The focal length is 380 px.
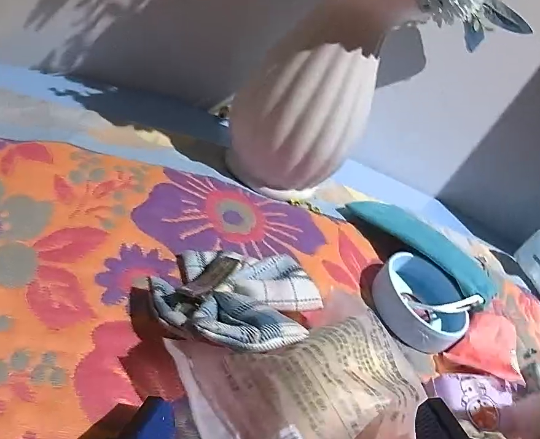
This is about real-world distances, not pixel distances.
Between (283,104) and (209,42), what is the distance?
0.156 meters

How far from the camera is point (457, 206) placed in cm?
46.5

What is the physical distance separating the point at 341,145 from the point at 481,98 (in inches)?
9.72

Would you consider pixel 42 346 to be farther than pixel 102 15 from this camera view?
No

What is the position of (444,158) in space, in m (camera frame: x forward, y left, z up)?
(0.419, -0.206, 0.082)

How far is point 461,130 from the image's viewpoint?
39.5cm

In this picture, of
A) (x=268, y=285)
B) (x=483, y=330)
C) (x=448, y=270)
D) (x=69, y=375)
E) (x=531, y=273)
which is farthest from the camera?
(x=531, y=273)

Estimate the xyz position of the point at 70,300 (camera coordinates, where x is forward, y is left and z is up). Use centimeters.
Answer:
(13.7, 8.2, -2.9)

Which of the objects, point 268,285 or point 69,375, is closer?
point 69,375

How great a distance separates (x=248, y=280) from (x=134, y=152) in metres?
0.131

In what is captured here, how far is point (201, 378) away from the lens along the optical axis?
0.112 metres

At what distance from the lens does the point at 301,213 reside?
25.7cm

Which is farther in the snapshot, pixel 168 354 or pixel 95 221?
pixel 95 221

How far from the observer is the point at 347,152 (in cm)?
25.3

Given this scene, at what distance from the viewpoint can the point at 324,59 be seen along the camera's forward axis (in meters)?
0.213

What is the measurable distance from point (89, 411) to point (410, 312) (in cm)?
16.8

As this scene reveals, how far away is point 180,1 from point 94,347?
0.993 ft

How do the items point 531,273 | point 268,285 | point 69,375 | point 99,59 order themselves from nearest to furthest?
point 69,375 < point 268,285 < point 99,59 < point 531,273

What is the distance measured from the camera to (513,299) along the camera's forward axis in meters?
0.310

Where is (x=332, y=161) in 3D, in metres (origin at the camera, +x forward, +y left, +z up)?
(0.250, -0.041, 0.040)

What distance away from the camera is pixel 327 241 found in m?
0.241

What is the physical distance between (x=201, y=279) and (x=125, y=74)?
0.877 ft

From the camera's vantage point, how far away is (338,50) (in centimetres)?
21.2
